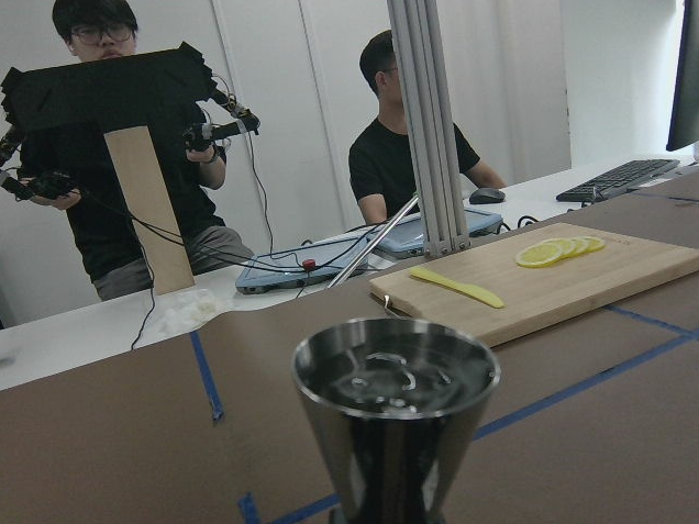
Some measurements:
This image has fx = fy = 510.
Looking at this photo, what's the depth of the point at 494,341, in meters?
0.492
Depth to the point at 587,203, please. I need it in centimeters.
131.1
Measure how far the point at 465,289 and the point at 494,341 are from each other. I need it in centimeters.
11.1
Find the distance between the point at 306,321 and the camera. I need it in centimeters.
64.5
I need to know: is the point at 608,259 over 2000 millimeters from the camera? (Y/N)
N
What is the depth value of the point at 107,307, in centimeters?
123.5
